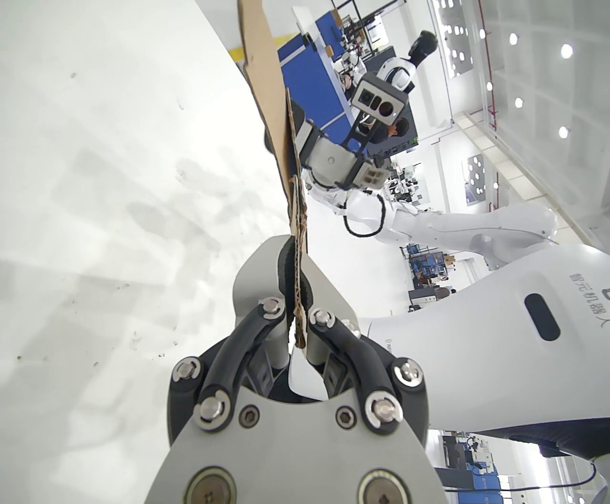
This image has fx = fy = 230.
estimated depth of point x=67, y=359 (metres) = 0.194
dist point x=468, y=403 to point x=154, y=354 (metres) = 0.426
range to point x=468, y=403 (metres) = 0.308
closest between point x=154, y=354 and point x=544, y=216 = point x=154, y=354
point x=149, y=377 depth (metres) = 0.249
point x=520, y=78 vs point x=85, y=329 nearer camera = point x=85, y=329
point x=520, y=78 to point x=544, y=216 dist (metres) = 7.276
